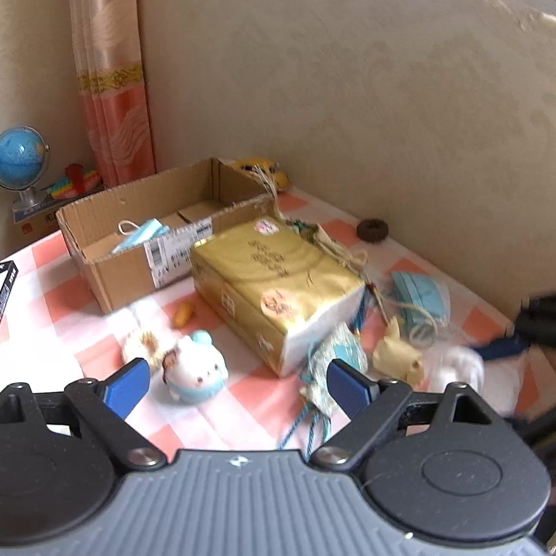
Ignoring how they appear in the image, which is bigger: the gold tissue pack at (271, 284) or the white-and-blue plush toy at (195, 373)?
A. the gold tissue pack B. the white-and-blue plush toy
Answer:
A
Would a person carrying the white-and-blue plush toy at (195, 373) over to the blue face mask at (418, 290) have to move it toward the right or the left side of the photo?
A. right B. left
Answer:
A
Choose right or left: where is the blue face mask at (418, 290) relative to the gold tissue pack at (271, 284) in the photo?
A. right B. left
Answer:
A
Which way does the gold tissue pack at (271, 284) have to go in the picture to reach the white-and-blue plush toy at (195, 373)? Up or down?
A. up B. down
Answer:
B
